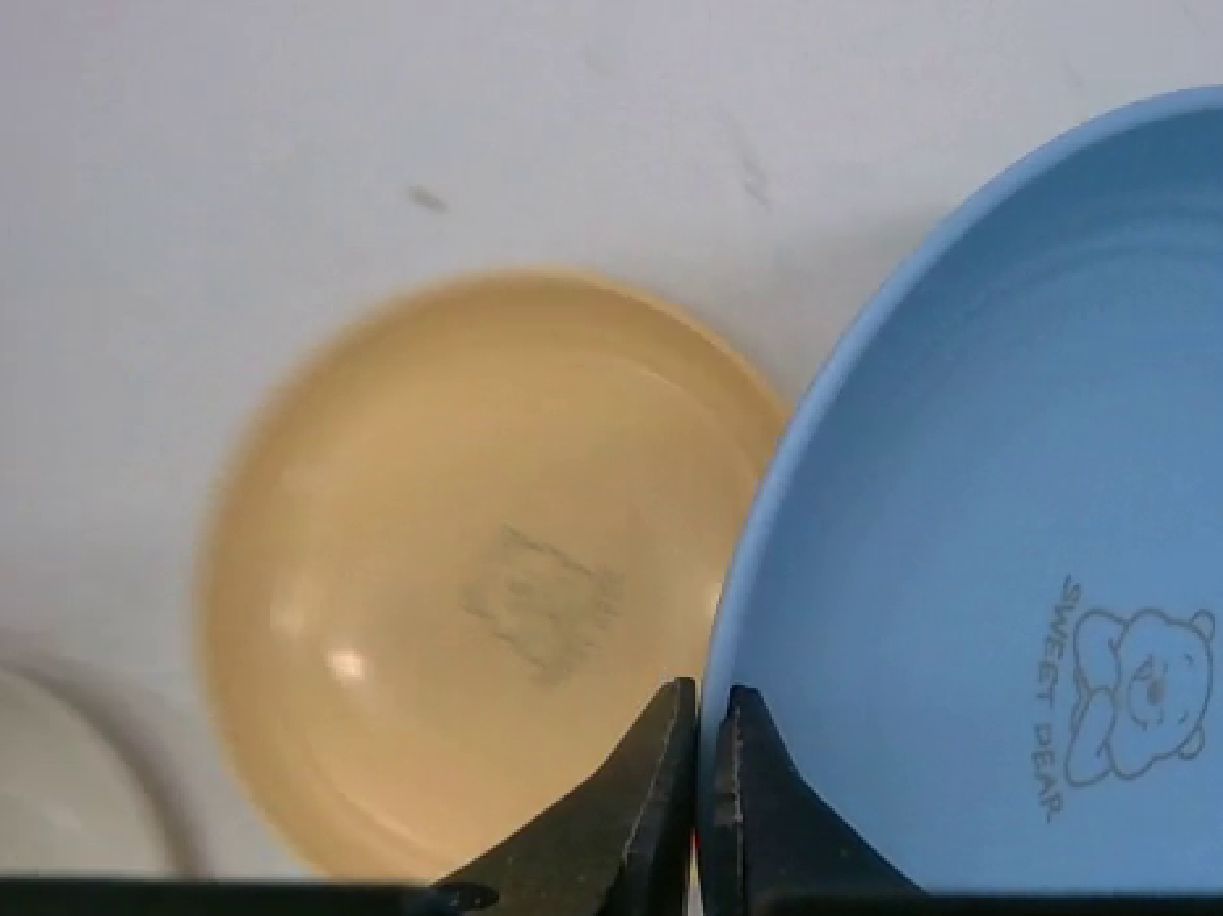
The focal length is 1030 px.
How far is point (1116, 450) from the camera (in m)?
0.168
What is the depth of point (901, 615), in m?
0.157
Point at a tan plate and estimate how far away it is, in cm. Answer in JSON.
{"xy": [476, 528], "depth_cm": 32.8}
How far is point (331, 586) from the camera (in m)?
0.331
